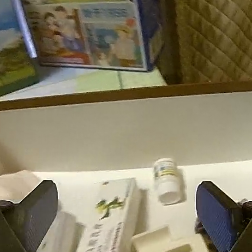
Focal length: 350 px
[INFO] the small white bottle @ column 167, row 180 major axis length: 0.053 meters
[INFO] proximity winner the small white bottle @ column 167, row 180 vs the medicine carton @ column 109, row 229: the medicine carton
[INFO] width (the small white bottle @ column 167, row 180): 0.030 meters
